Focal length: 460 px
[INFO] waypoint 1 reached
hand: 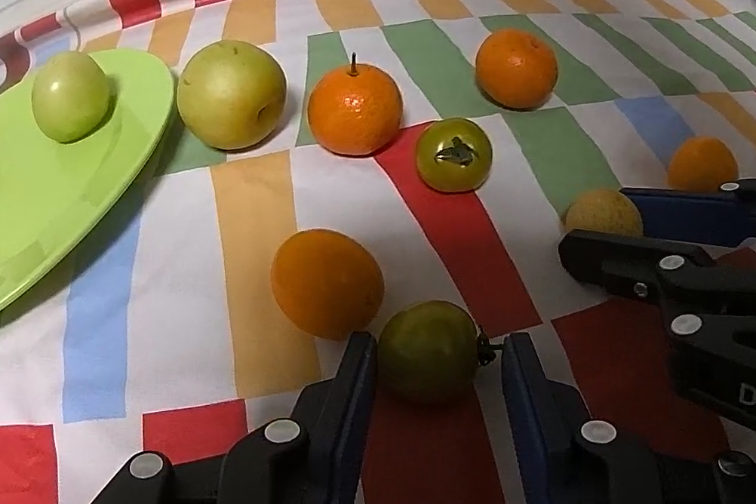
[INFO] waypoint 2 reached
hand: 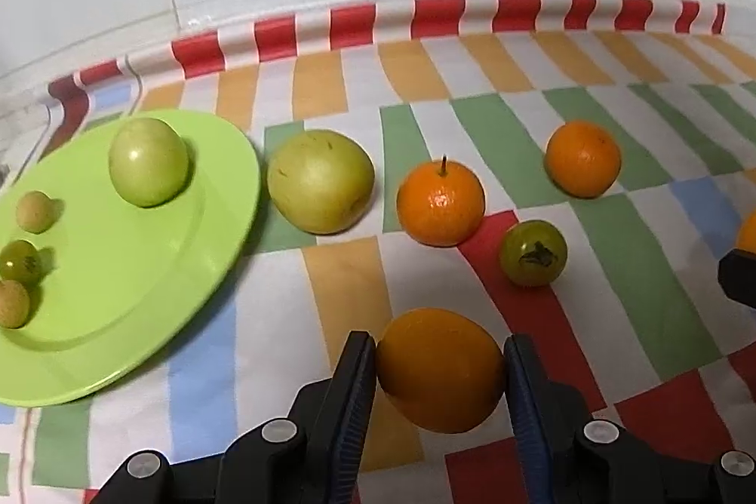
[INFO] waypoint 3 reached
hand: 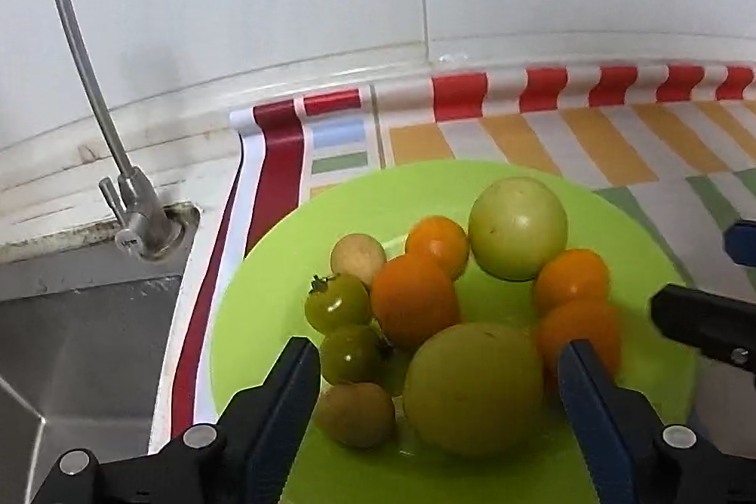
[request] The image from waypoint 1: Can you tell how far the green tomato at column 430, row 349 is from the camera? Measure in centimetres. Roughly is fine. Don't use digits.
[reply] Eleven centimetres.
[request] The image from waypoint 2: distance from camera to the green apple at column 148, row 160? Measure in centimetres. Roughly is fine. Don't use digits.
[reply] Twenty-one centimetres.
